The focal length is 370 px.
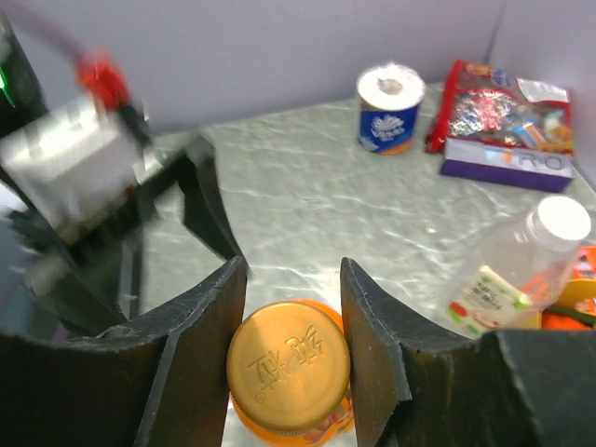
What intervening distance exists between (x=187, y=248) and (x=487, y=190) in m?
0.483

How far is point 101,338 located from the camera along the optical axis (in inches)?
2.80

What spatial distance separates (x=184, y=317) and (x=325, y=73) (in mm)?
701

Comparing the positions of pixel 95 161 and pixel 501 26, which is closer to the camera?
pixel 95 161

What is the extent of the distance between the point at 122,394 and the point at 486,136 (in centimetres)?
65.4

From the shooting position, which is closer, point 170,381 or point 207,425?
point 170,381

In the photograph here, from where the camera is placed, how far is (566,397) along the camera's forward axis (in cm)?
3.0

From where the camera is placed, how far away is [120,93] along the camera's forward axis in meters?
0.175

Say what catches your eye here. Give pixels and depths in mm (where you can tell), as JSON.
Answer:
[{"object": "white cap", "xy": [563, 223], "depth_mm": 285}, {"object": "clear bottle", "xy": [517, 274]}]

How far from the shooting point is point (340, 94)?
0.758m

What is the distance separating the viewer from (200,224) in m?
0.301

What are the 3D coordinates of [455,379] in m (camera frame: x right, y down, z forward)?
(0.017, 0.018, 0.042)

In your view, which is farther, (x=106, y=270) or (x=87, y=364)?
(x=106, y=270)

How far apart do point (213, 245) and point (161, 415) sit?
0.255 m

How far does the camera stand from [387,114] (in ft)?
1.859

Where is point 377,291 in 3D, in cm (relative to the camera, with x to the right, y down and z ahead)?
(2.1, 2.0, 10.4)

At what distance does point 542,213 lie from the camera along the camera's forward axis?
0.289 m

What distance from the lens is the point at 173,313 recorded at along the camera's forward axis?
89 mm
